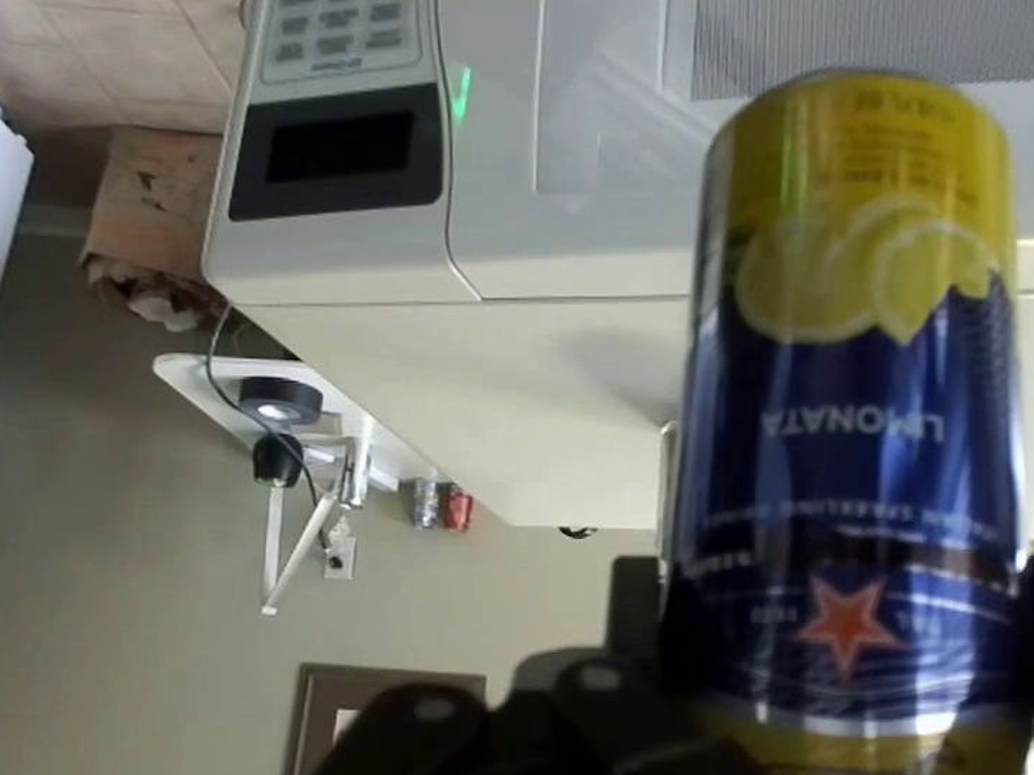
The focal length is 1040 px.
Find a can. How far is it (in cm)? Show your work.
Position in the image: (855, 386)
Endpoints: (677, 457), (1020, 457)
Span in the image = 1020 - 677 = 343 px
Real span ≈ 5.0 cm
Distance from the camera = focal length · real span / span in the image = 1040 · 5.0 / 343 = 15.2 cm
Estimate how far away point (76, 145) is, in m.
2.774
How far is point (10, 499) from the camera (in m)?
2.618
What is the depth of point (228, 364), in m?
2.074
